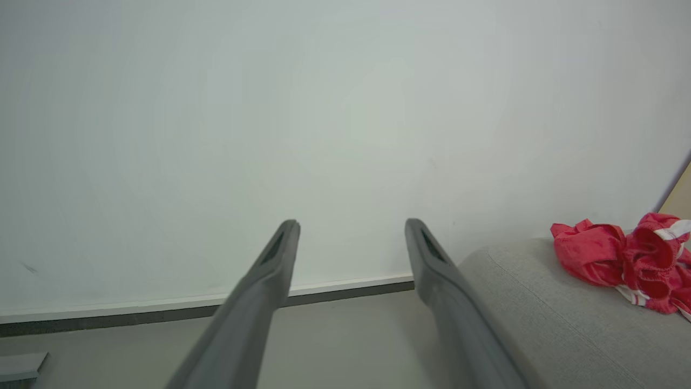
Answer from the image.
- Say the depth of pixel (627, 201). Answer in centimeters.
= 109.6
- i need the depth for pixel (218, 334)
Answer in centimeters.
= 6.3
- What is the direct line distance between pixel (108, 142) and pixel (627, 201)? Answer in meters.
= 1.772
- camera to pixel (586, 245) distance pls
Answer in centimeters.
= 44.5
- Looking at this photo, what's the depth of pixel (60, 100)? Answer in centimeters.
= 40.7
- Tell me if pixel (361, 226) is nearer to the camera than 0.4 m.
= No.
